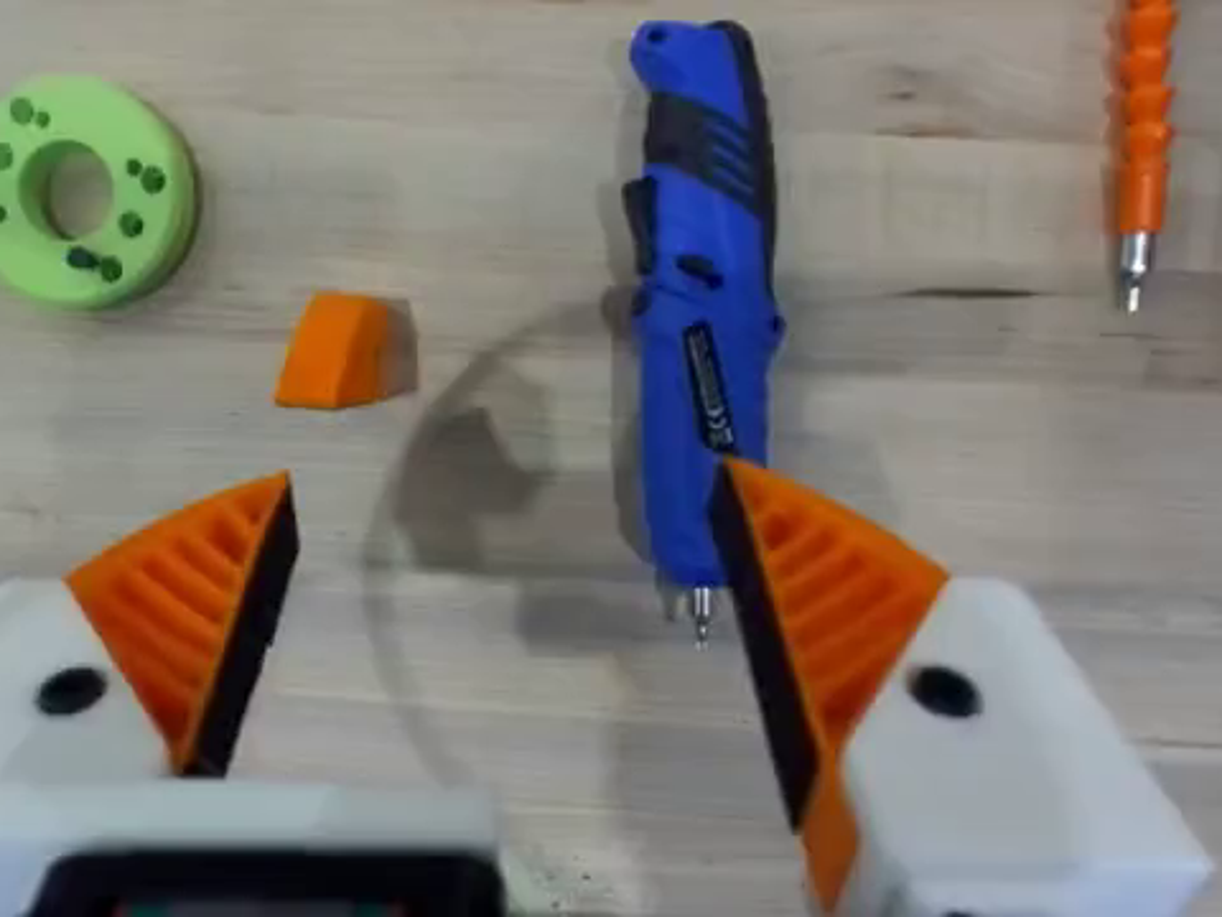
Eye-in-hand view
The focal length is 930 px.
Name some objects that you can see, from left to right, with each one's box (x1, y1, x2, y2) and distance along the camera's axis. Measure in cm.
- orange plastic block: [275, 293, 390, 410]; 29.8 cm
- blue electric screwdriver: [624, 23, 784, 644]; 32.5 cm
- orange flexible screwdriver extension: [1118, 0, 1179, 313]; 33.9 cm

